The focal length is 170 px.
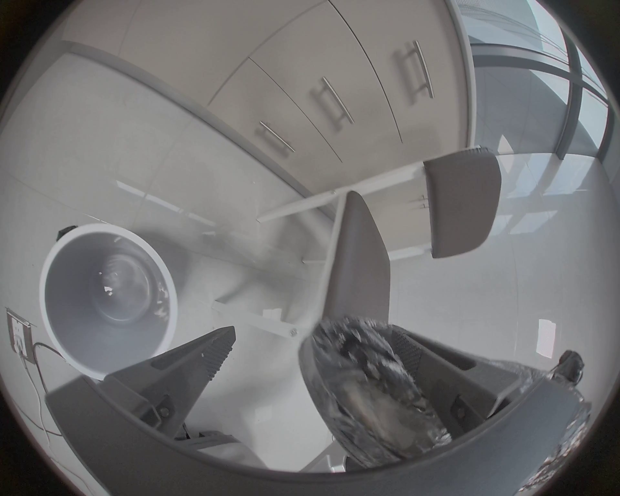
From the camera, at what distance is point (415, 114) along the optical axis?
335mm

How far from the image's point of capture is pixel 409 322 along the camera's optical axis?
3.029 ft

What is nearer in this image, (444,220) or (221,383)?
(444,220)

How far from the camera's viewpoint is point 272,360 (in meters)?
0.65

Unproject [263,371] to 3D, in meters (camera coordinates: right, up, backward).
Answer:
(-0.200, -0.527, -0.604)

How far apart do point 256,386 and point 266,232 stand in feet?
2.18

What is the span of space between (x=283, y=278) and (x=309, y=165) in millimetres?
500

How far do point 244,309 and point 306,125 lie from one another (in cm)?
66.3

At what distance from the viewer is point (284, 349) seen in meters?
0.72

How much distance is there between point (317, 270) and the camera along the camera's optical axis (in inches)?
38.90

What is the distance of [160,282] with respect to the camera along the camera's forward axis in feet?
0.71

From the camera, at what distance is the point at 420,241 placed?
103.3 cm

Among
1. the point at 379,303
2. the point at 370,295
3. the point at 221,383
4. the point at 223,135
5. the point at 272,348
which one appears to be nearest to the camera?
the point at 370,295

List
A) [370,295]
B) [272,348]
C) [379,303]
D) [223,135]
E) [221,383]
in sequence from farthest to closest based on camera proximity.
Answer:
[272,348] → [223,135] → [221,383] → [379,303] → [370,295]

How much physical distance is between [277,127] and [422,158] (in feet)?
1.66

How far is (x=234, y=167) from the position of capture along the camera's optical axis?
0.58 meters

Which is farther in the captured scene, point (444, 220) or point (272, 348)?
point (272, 348)

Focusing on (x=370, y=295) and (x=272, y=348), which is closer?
(x=370, y=295)

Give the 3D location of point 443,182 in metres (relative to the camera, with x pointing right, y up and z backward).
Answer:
(0.296, 0.147, -0.293)

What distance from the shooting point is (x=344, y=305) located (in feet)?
0.84

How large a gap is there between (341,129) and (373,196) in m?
0.40

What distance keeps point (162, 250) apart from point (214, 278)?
7.30 inches

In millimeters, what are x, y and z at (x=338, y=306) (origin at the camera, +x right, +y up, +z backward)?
(44, -90, -251)
